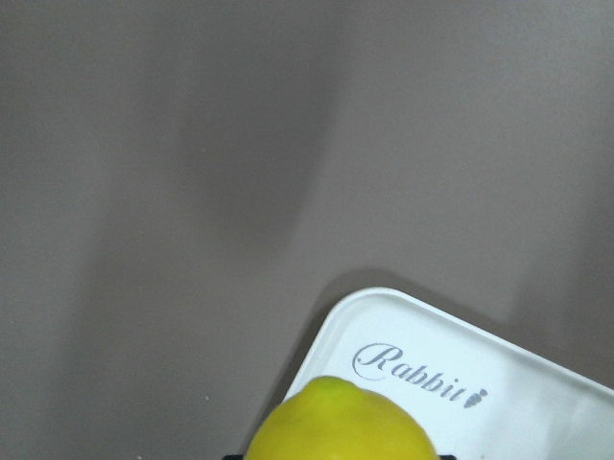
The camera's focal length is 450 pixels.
Q1. Is the separation between the spot at 104,101 and the camera under 0.57 m?
a) No
b) Yes
A1. b

Q2. How much distance lies between the spot at 11,368 and the spot at 277,198, point to point?
a) 0.337 m
b) 0.561 m
c) 0.122 m
d) 0.203 m
A2. d

Q3. I'd like the distance from the camera to the spot at 283,278.
a) 0.533 m
b) 0.273 m
c) 1.041 m
A3. b

Q4. How much distance separates the camera from the spot at 277,198?
a) 0.265 m
b) 0.572 m
A4. a

Q5. So how far is the spot at 482,408 from the spot at 283,278?
a) 0.048 m
b) 0.273 m
c) 0.153 m
d) 0.086 m
A5. c

Q6. Can you tell how far the spot at 11,368 is from the camera?
a) 0.528 m
b) 0.283 m
A6. b

Q7. Along the viewing direction, how far away is the spot at 413,277?
a) 0.554 m
b) 0.389 m
c) 0.789 m
d) 0.273 m
A7. d

